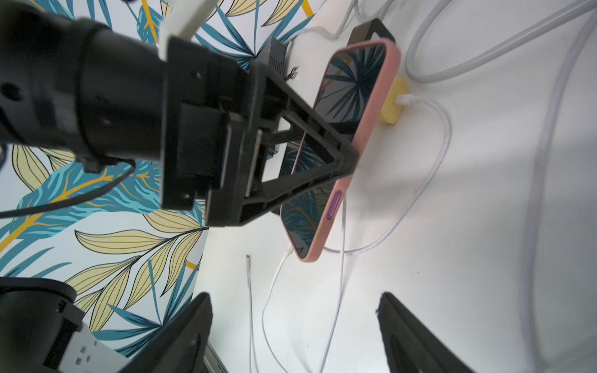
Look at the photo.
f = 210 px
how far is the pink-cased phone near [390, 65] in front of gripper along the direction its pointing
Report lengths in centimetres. around 7cm
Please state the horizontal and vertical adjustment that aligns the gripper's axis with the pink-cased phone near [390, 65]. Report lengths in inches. right: 2in, up: 4in
